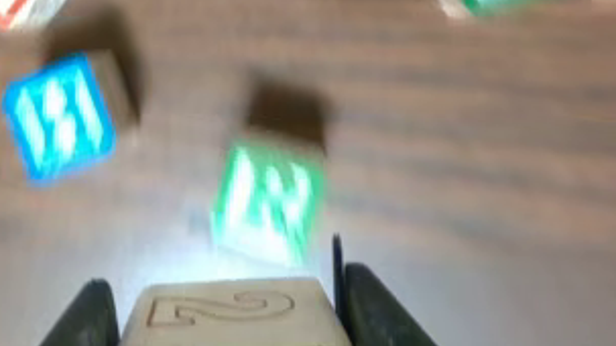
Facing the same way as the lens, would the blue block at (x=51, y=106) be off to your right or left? left
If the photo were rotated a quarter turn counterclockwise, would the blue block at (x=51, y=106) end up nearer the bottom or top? bottom
